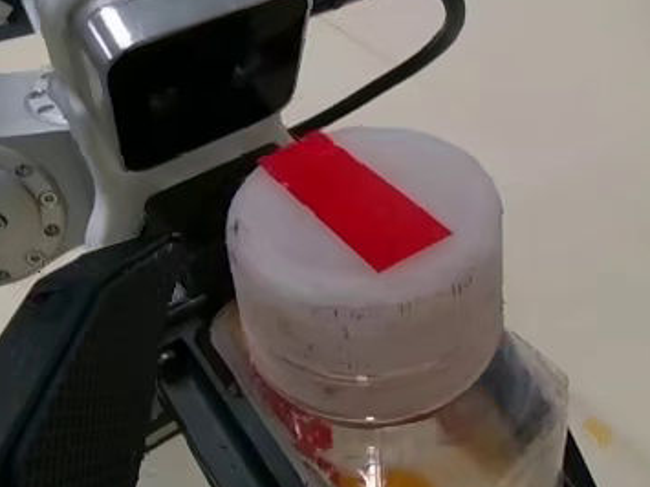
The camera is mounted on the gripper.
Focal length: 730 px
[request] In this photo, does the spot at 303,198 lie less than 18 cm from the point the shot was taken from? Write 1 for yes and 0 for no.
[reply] 1
